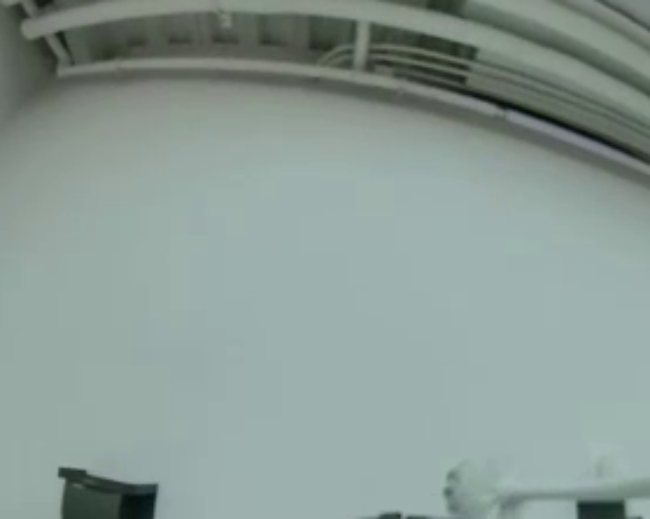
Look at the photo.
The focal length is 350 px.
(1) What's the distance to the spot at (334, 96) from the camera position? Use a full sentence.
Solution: From where the picture was taken, the spot at (334, 96) is about 139.6 cm away.
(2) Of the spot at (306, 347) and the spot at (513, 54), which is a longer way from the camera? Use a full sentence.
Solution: Depth comparison of the spot at (306, 347) and the spot at (513, 54): the farther is the spot at (513, 54).
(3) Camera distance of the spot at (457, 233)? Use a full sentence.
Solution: The spot at (457, 233) appears at a camera distance of 101.3 cm.
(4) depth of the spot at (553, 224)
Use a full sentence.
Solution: The depth of the spot at (553, 224) is 106.4 cm.
